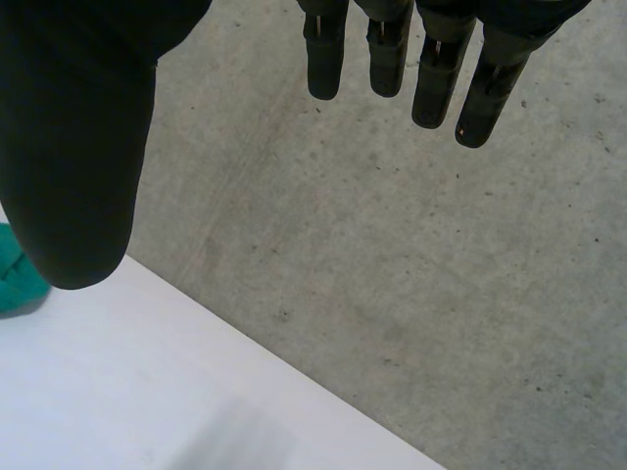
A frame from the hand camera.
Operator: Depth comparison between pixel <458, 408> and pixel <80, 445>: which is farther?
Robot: I'd go with pixel <458, 408>.
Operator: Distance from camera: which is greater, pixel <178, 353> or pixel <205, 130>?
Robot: Pixel <205, 130> is deeper.
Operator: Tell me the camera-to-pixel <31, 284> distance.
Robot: Depth: 53.4 centimeters.
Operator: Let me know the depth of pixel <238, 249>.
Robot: Around 72.6 centimeters.
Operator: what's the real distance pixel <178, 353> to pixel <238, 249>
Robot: Looks like 22.4 centimeters.
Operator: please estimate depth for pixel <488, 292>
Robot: I'd say 64.7 centimeters.
